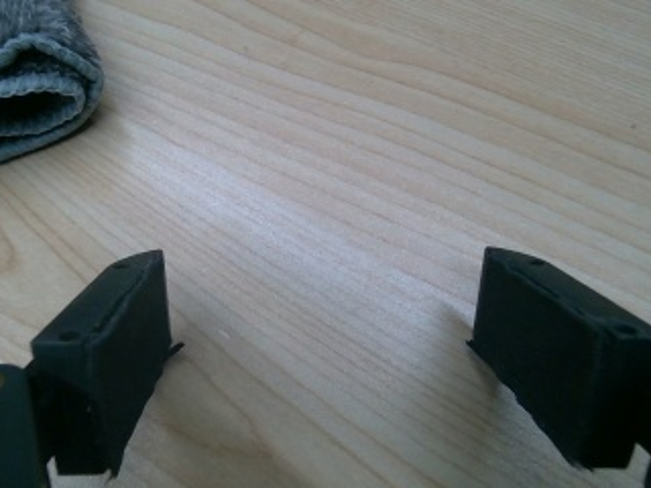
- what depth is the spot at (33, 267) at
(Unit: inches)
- 4.3 in
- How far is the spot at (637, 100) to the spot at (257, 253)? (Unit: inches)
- 5.4 in
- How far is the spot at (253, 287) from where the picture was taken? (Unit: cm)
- 11.3 cm
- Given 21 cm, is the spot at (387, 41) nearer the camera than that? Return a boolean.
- True
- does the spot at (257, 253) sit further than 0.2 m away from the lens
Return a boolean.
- False
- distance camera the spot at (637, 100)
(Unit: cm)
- 15.5 cm
